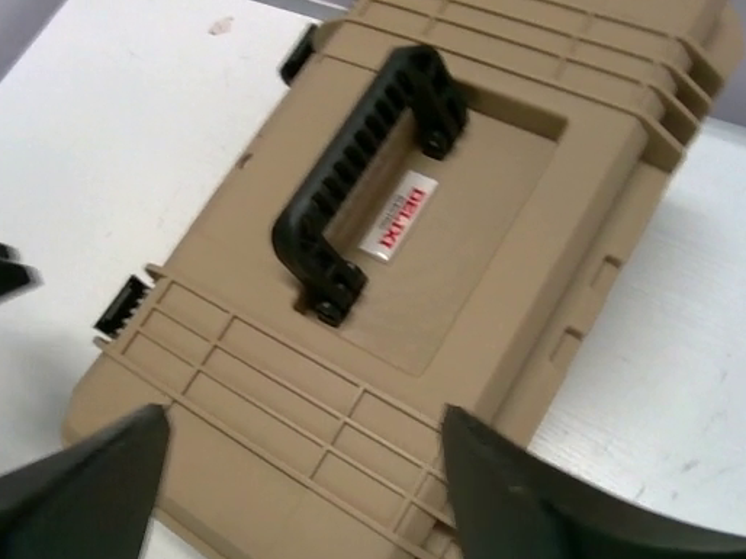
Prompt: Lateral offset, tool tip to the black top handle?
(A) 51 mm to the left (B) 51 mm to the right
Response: B

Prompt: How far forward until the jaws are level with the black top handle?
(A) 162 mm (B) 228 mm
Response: B

